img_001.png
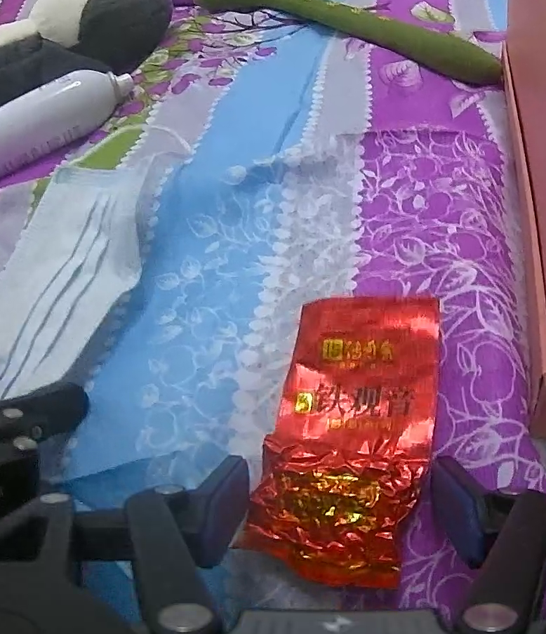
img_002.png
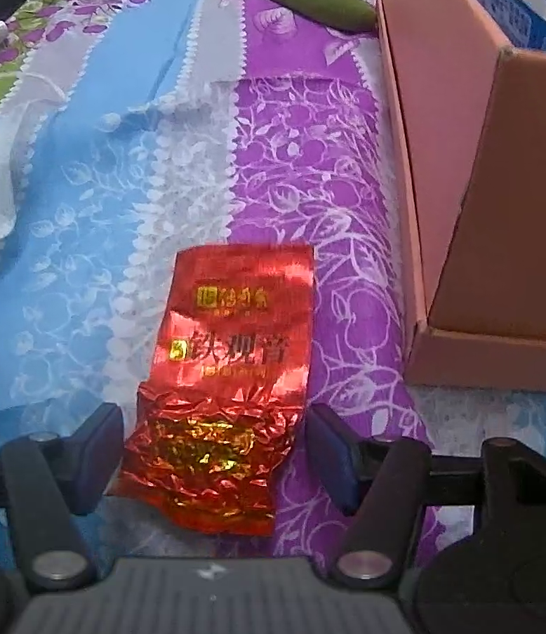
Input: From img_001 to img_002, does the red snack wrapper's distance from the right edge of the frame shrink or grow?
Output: grow
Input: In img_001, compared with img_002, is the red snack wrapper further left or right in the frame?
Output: right
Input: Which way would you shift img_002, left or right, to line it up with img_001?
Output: right
